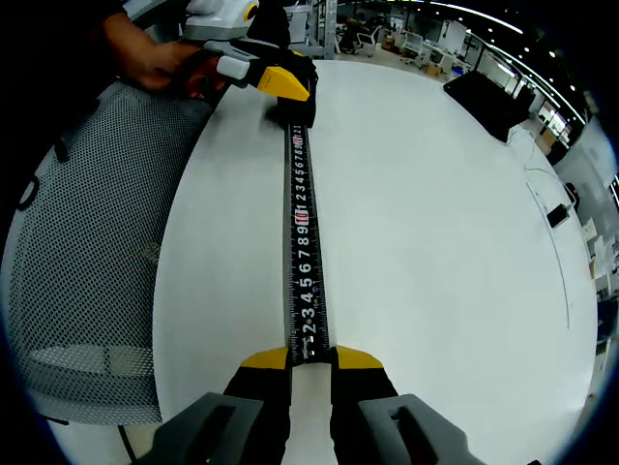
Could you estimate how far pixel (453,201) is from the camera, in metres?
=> ~0.182 m.
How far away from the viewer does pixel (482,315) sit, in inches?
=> ~5.3 in.
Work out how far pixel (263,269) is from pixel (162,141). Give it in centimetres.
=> ~22.2 cm.
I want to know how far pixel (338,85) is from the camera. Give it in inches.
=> ~11.0 in.
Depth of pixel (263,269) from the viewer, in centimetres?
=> ~15.2 cm.
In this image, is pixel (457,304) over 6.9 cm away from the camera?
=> Yes.
